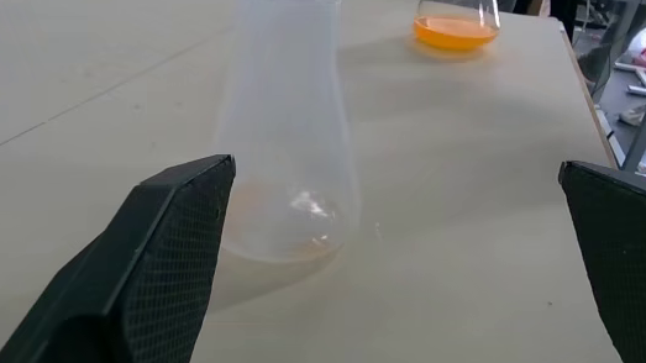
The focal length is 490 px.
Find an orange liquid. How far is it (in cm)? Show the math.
Pixel: (451, 33)
Edge pixels: (415, 33), (497, 33)
Size in pixels = 497 - 415 = 82 px
Physical size: about 8.4 cm
Distance from the camera = focal length * physical size / size in pixels = 490 * 8.4 / 82 = 50.2 cm
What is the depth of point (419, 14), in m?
0.51
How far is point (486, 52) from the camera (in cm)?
54.4
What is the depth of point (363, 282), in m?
0.22
